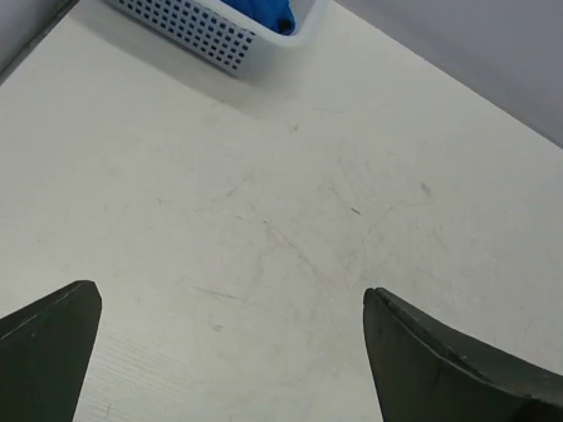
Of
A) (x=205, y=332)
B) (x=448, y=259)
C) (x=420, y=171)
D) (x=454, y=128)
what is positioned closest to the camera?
(x=205, y=332)

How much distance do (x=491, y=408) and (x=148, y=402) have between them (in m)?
0.37

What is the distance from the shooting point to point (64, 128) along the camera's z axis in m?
0.47

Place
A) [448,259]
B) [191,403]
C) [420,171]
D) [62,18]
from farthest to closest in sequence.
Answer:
[420,171]
[448,259]
[62,18]
[191,403]

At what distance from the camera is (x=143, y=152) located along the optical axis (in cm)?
49.7

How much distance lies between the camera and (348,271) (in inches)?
21.26

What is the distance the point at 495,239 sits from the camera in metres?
0.67

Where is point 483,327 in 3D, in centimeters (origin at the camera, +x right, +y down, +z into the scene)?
(24.0, 13.9, 59.7)

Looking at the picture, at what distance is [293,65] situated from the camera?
0.66 m

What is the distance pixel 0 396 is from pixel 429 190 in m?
0.63

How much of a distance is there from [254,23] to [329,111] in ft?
0.59

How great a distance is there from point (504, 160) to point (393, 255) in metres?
0.31

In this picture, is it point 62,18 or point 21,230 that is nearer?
point 21,230

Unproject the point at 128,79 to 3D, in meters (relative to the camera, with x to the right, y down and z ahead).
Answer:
(-0.165, -0.142, 0.532)

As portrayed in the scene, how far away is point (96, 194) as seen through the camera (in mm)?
453

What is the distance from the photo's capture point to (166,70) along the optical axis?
561 mm

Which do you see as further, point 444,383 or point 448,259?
point 448,259

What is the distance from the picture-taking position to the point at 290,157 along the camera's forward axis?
0.58 meters

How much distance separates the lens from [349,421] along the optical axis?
0.46 metres

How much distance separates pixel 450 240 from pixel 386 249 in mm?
107

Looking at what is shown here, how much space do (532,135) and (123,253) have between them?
70.0cm

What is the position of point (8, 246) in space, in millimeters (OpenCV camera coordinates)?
(-229, 30, 396)
